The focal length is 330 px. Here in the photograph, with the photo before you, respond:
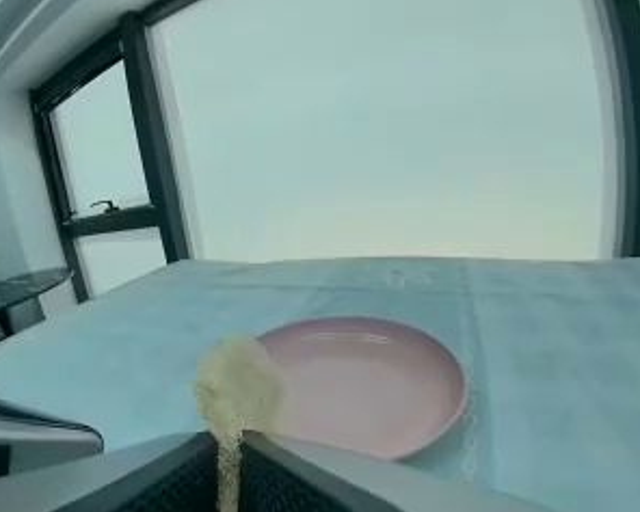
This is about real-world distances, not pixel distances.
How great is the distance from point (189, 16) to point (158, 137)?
20.58 inches

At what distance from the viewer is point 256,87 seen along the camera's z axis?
111.0cm

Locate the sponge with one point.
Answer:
[236, 383]

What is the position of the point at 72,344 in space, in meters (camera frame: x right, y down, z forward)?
(-0.432, 0.159, 0.455)

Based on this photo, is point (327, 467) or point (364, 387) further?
point (364, 387)

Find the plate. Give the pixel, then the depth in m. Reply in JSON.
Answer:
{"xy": [362, 383], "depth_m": 0.363}

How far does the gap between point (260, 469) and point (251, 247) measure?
1.250 meters

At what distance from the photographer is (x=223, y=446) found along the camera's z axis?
0.094 m

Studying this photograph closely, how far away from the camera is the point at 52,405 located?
0.298 meters

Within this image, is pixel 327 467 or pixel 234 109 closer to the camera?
pixel 327 467

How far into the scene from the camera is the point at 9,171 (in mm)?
1240

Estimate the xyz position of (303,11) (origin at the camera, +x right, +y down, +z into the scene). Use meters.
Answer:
(-0.015, -0.827, 0.982)

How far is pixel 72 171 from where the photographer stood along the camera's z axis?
1.491 meters

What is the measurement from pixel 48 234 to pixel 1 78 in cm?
92.2

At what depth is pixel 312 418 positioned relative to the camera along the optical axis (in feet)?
1.032

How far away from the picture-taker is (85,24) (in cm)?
98.2

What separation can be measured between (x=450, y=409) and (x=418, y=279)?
0.385m

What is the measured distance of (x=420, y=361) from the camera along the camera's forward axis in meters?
0.375

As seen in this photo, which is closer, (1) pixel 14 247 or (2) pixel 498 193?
(2) pixel 498 193
